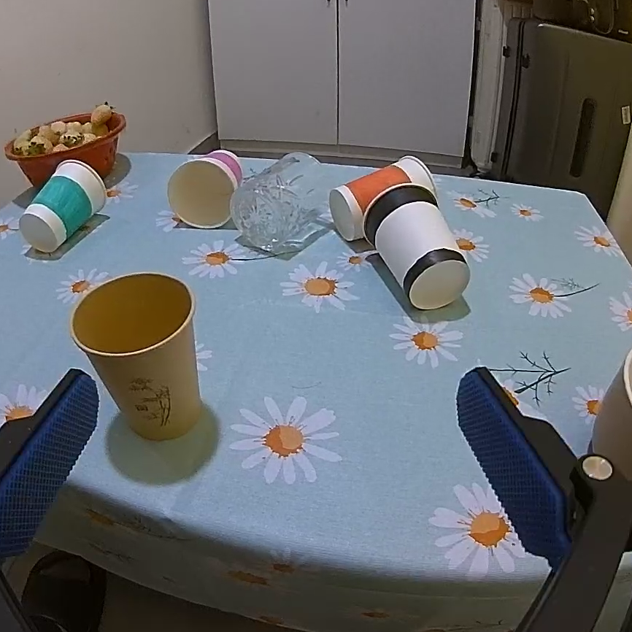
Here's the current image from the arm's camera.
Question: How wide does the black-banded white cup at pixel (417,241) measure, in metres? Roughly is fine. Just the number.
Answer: 0.06

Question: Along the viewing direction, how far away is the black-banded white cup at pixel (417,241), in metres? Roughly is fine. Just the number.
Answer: 0.34

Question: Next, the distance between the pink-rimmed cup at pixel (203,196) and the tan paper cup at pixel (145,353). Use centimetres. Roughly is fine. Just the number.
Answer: 28

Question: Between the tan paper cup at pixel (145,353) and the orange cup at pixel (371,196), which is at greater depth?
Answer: orange cup

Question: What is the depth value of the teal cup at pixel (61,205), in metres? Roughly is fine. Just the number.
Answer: 0.44

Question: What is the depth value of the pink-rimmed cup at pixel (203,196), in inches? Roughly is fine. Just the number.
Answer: 18

